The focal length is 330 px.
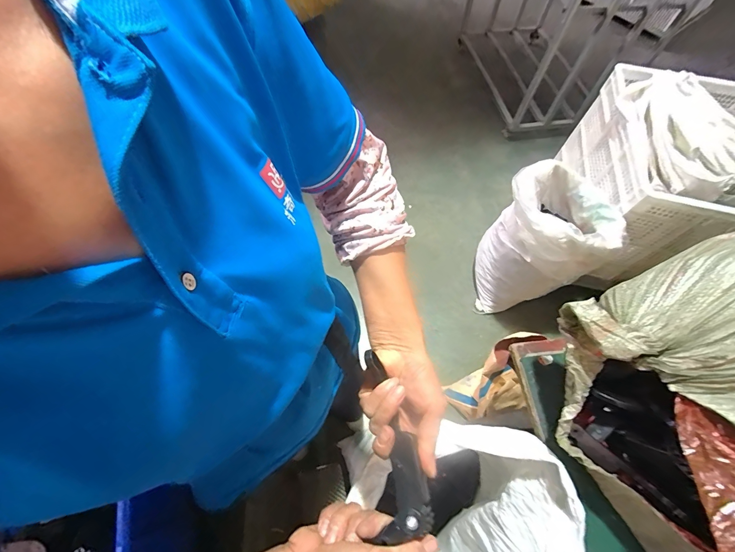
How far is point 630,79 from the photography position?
3.197 feet

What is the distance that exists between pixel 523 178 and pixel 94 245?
3.418 ft

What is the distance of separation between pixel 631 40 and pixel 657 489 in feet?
4.366

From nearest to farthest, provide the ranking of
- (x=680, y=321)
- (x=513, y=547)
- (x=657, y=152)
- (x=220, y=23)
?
(x=220, y=23) < (x=680, y=321) < (x=513, y=547) < (x=657, y=152)

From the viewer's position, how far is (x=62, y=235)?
0.419ft

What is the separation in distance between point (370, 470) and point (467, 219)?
1367mm

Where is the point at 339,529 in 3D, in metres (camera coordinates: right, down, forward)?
(-0.025, 0.224, 0.295)

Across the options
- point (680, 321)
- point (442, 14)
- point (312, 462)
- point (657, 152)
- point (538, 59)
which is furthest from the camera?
point (442, 14)

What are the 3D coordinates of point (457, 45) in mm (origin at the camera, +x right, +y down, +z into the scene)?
(452, -1152, 1669)

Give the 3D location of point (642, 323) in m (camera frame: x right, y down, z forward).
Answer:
(0.343, 0.059, 0.416)

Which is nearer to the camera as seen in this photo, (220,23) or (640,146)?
(220,23)

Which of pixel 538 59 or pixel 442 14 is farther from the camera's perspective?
pixel 442 14

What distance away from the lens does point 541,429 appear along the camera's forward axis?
1.633 ft

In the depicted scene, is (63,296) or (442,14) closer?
(63,296)

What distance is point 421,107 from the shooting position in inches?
71.47

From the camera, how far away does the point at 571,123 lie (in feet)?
4.835

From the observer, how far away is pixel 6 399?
13.2 cm

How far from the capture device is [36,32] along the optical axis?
0.114 metres

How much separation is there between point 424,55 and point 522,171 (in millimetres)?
1214

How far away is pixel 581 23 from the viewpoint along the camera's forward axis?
1.328 meters

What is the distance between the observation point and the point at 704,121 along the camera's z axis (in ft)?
2.699

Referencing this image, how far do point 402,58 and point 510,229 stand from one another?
51.81 inches

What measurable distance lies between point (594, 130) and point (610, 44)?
41.6 centimetres
